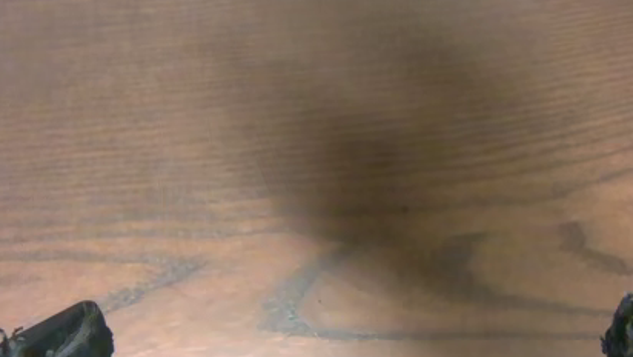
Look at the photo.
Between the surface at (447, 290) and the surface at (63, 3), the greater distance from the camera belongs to the surface at (63, 3).
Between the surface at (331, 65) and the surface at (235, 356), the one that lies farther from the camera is the surface at (331, 65).
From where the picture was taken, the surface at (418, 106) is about 30.2 centimeters away.
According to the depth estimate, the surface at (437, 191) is 28.8 centimeters from the camera.
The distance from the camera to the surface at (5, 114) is 30.2 centimeters.
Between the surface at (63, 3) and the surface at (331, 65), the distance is 17.4 centimeters.
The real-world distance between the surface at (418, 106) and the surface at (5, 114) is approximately 24.5 centimeters.
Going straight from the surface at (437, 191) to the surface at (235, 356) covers 14.3 centimeters.
